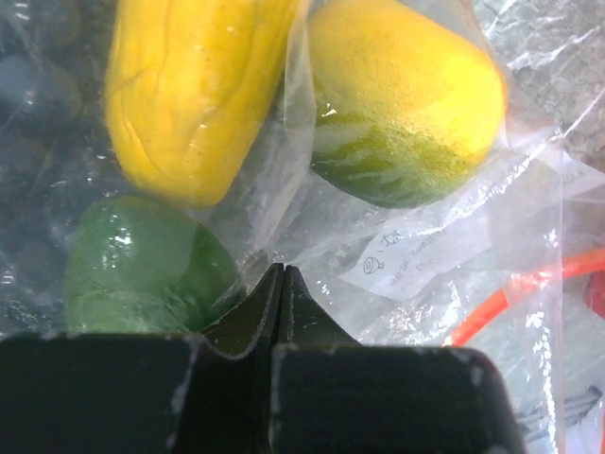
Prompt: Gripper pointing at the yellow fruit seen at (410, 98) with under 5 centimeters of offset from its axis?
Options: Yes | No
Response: No

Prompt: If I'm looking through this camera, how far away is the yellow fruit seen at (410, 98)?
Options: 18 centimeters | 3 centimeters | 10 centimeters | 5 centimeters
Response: 10 centimeters

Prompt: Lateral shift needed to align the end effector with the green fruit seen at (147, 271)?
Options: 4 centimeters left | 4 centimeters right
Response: 4 centimeters left

